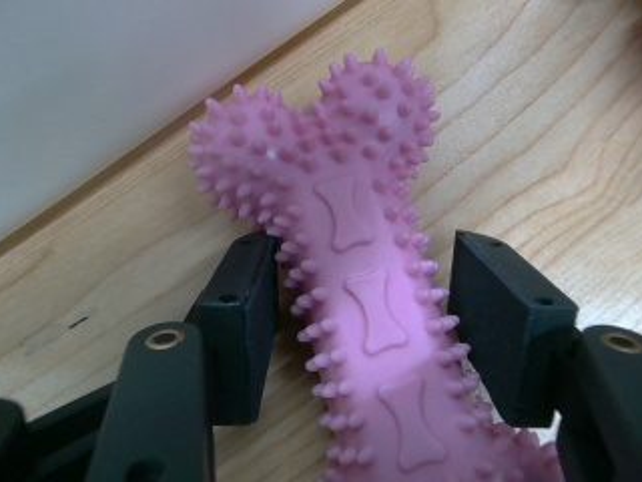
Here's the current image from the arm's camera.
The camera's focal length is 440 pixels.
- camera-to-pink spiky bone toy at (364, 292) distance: 0.07m
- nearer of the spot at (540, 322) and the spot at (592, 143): The spot at (540, 322)
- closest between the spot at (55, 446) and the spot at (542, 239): The spot at (55, 446)
